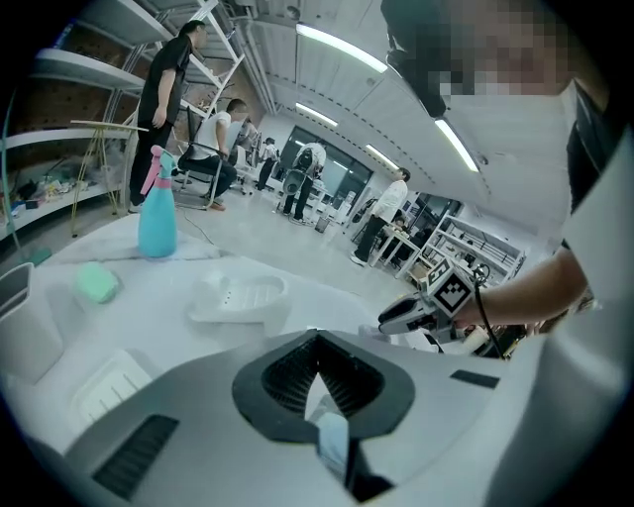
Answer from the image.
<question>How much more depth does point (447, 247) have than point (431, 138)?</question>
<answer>0.90 m</answer>
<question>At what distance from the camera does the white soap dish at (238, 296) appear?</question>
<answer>0.20 m</answer>
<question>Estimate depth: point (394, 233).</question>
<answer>2.40 m</answer>
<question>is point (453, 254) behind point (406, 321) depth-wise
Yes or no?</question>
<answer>yes</answer>
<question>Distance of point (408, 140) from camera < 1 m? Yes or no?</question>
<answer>no</answer>
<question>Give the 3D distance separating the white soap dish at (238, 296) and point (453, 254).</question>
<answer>4.23 m</answer>
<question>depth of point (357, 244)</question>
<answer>3.75 m</answer>
